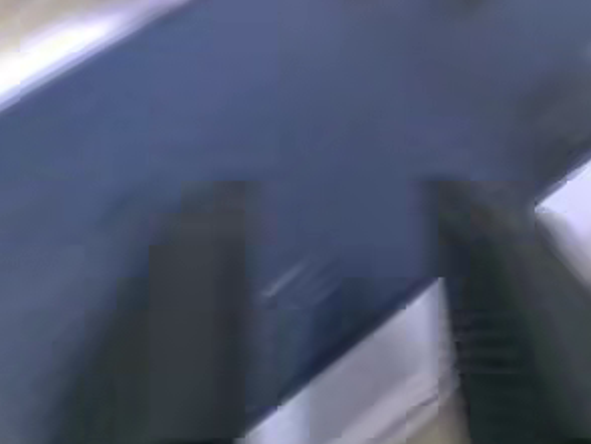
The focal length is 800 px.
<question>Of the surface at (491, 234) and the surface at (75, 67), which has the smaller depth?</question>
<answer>the surface at (491, 234)</answer>
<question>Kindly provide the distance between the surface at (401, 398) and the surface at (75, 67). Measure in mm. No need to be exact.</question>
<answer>92 mm</answer>
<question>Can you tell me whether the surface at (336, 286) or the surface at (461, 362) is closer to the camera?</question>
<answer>the surface at (461, 362)</answer>
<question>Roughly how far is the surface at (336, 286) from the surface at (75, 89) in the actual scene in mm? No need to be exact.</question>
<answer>59 mm</answer>
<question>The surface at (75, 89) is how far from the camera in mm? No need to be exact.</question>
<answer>131 mm</answer>
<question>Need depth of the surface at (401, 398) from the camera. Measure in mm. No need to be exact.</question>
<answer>101 mm</answer>
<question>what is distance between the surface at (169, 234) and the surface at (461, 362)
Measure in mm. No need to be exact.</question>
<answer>32 mm</answer>
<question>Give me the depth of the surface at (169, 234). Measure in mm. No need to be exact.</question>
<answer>82 mm</answer>
